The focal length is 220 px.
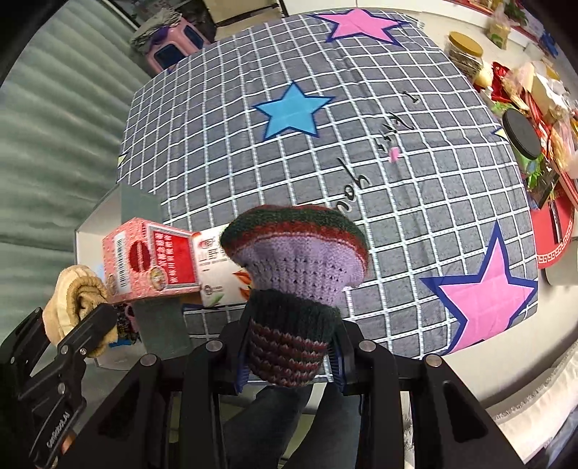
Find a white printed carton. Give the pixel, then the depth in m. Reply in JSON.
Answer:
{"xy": [217, 267], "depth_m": 0.244}

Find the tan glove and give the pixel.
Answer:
[77,292]

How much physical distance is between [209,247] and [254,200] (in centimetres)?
10.1

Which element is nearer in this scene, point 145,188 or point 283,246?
point 283,246

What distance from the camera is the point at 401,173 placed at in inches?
10.52

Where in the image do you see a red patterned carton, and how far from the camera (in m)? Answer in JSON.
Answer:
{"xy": [151, 260], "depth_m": 0.186}

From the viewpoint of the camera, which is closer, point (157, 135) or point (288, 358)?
point (288, 358)

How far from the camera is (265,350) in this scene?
0.259 feet

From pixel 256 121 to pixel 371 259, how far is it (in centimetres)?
28.1

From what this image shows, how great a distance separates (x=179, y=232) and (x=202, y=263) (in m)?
0.047

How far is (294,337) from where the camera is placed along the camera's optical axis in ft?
0.250

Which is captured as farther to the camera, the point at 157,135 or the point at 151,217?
the point at 157,135

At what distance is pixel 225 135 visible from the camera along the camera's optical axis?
33.6 centimetres

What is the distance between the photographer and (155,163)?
37.0 centimetres

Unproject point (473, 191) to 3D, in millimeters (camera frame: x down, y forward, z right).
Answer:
(-81, 239, 269)

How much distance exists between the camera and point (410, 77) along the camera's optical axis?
10.55 inches

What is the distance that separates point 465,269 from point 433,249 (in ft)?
0.192

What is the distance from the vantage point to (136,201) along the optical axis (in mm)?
290

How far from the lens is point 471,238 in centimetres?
23.6

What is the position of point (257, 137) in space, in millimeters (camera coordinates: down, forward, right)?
(-173, 322, -53)
